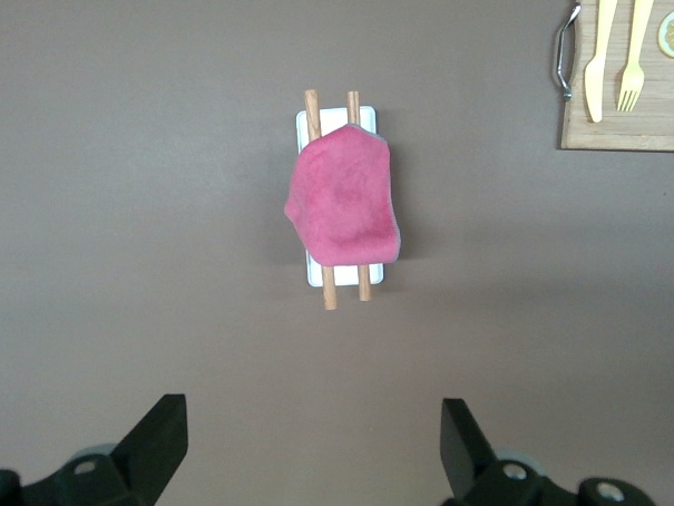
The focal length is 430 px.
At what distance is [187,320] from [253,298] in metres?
0.106

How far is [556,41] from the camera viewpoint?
21.79 inches

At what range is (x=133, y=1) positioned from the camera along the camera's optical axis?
1.901 feet

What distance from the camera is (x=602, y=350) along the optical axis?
0.611m

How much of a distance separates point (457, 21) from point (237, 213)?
38.9 centimetres

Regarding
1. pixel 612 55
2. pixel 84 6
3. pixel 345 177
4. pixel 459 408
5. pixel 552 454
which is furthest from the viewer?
pixel 552 454

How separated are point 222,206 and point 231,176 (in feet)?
0.146

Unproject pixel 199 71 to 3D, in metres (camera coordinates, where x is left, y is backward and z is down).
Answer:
(0.186, -0.588, -0.246)

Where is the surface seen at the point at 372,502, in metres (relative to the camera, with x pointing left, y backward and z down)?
(-0.056, -0.669, 0.391)

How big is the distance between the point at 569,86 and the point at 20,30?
29.11 inches

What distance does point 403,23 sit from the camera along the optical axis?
22.18 inches

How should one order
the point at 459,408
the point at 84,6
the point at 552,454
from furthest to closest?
1. the point at 552,454
2. the point at 84,6
3. the point at 459,408

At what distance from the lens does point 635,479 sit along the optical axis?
0.636 metres

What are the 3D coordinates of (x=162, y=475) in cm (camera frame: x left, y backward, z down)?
(5.3, -13.0, 6.7)

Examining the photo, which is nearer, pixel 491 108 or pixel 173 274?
pixel 491 108

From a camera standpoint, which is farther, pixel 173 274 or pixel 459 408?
pixel 173 274

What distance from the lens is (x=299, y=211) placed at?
0.502m

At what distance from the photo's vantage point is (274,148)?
59.8 cm

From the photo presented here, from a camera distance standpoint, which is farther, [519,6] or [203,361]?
[203,361]

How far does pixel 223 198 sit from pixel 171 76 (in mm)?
179

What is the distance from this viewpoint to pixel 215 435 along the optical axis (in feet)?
2.192

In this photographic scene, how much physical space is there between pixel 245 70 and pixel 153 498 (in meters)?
0.563

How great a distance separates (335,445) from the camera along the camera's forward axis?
25.93 inches
